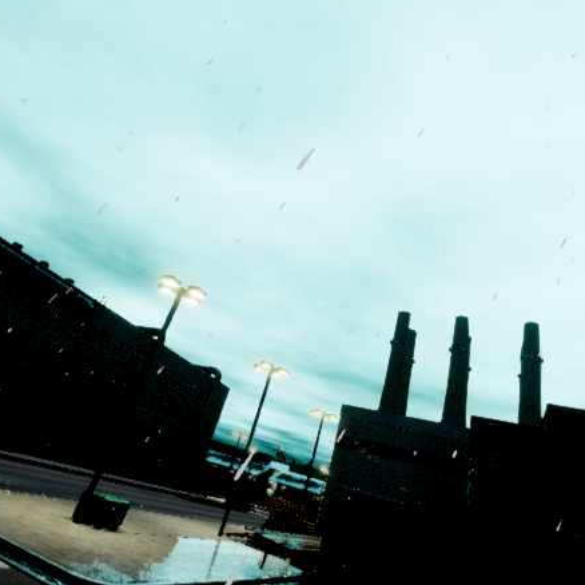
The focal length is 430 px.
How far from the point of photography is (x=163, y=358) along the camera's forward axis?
2153 inches

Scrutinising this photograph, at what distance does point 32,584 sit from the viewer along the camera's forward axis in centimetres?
1008

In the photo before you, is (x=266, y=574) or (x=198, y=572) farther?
(x=266, y=574)

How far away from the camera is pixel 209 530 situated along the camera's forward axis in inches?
1034

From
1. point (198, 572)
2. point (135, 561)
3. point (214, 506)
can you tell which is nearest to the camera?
point (135, 561)

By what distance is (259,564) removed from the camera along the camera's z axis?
20.1 m

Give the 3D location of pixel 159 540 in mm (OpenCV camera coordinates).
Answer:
(-5402, 10088, 18479)

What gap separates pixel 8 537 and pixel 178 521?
15879mm

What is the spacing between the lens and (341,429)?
36.4 metres

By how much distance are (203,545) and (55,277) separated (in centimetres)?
3052

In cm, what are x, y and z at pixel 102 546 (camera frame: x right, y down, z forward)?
(-592, 791, 1419)

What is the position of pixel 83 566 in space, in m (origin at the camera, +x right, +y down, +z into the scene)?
(-5.23, 6.86, 11.45)

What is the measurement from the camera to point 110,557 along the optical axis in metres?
13.2

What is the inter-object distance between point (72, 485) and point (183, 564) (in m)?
19.3

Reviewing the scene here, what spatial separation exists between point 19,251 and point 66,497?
76.1 feet

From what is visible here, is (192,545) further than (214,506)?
No

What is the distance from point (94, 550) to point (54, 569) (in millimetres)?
2849

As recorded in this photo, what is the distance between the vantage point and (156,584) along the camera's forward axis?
11792 mm

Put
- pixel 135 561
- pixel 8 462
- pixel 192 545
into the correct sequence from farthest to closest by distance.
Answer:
pixel 8 462 → pixel 192 545 → pixel 135 561

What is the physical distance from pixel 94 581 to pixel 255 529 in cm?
860

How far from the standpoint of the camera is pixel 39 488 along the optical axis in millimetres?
24697

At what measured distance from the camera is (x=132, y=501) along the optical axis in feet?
105

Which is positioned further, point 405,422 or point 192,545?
point 405,422
